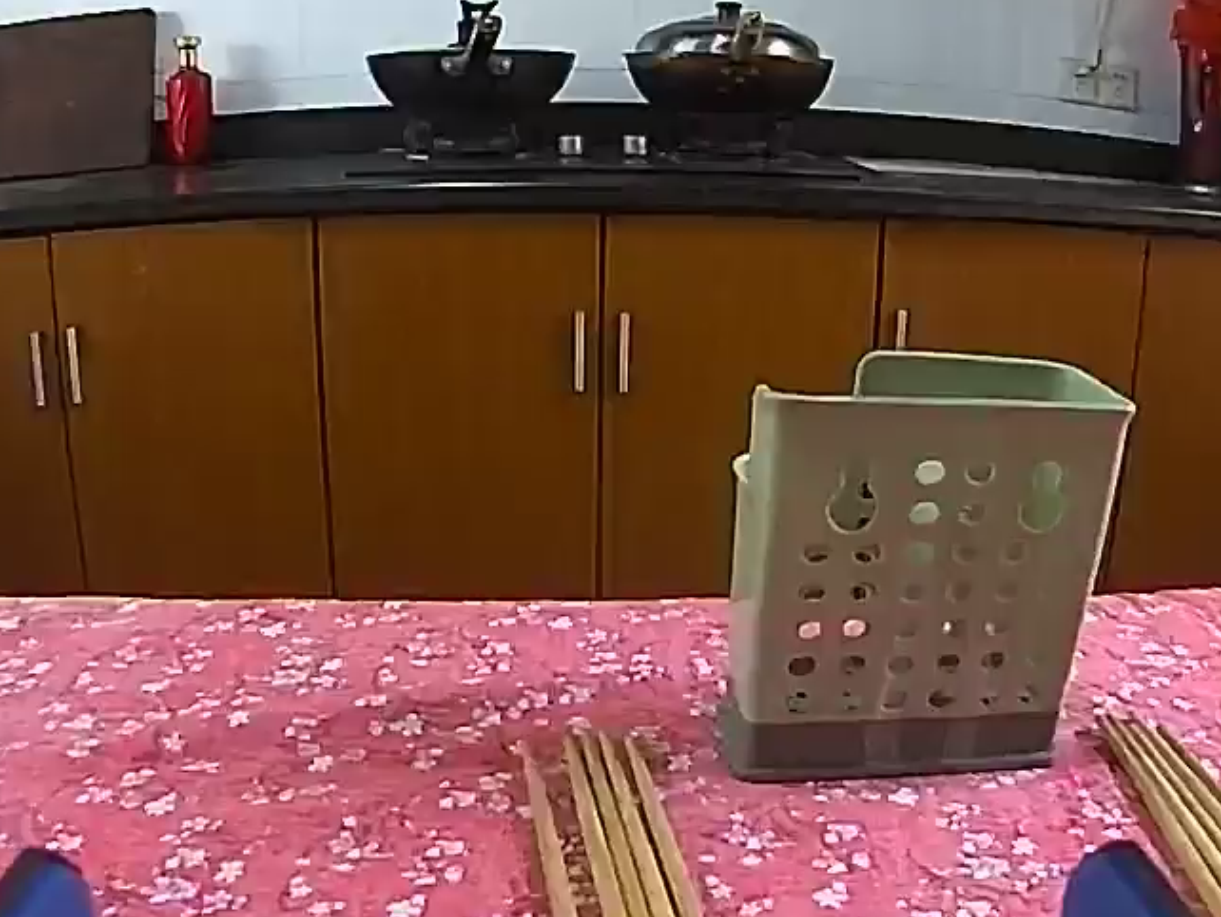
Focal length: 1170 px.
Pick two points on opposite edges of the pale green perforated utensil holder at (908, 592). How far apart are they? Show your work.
Physical size: about 15.7 cm
Opposite edges: (915, 775), (941, 352)
Size in pixels = sqrt((941 - 915)^2 + (775 - 352)^2) = 424 px
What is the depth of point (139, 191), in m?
1.52
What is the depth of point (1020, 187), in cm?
159.4
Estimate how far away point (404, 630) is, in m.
0.52
